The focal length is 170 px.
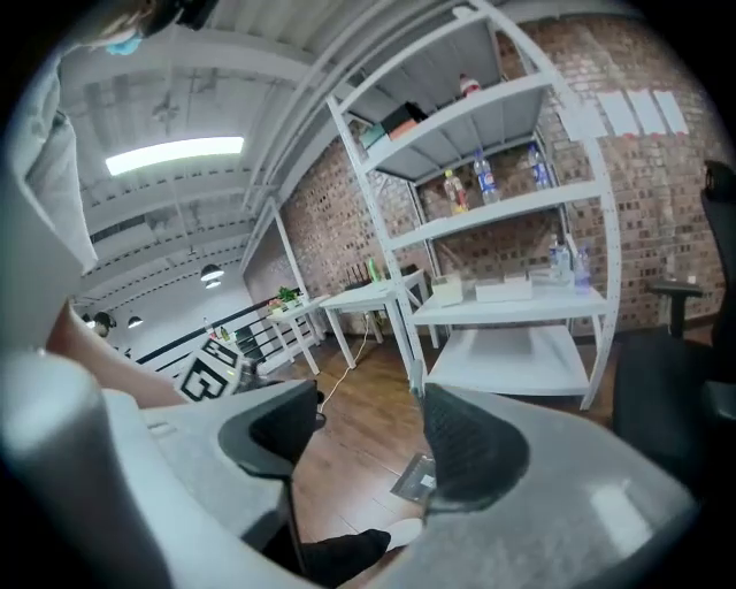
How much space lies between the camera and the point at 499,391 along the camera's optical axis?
27.28 inches

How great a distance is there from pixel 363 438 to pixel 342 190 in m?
2.106

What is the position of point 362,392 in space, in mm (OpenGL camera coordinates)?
(-55, -790, -1273)

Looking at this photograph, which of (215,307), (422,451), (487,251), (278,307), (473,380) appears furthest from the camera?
(215,307)

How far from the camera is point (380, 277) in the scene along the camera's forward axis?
1.631 meters

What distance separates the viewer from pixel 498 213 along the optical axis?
1.635 feet

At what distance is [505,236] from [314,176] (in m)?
2.039

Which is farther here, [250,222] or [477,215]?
[250,222]

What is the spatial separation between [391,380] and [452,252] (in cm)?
110.5

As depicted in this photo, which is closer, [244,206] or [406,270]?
[406,270]

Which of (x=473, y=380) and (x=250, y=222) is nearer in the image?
(x=473, y=380)

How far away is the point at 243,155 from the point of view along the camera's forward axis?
1.602 meters

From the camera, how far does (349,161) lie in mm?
1449

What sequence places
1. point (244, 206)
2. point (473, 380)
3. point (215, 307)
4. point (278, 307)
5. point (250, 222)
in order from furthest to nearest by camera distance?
point (215, 307) → point (250, 222) → point (244, 206) → point (278, 307) → point (473, 380)

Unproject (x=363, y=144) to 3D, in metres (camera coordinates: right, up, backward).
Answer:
(-0.029, 0.755, -0.717)

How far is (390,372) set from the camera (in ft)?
4.648

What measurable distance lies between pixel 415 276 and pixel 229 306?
5936 millimetres

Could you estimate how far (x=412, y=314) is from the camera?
3.009 ft

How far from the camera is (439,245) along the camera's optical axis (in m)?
1.250

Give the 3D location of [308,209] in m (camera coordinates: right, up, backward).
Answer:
(-0.792, 1.092, -2.063)

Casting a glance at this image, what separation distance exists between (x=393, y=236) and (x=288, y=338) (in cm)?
239.8

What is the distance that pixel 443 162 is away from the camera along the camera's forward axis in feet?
3.053

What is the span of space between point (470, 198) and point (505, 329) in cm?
97.3
